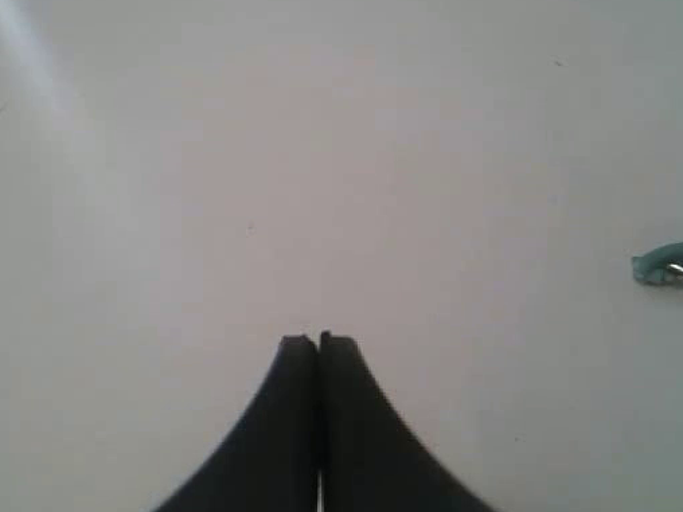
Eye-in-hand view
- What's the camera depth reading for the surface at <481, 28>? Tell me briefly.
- Roughly 0.426 m from the viewpoint.
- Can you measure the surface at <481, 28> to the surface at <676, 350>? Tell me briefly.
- About 0.253 m apart.
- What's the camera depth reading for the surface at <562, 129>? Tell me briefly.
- Around 0.346 m.
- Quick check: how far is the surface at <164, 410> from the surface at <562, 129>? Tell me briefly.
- Approximately 0.238 m.
